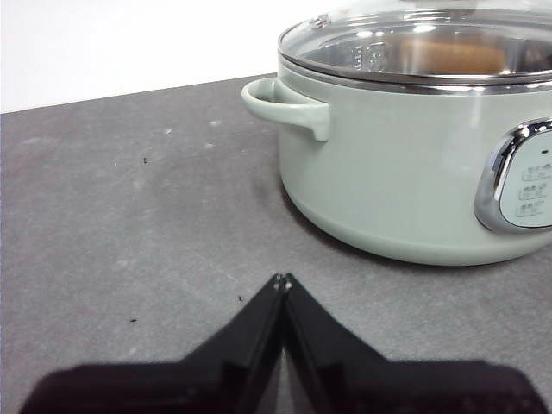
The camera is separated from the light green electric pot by 21 centimetres.
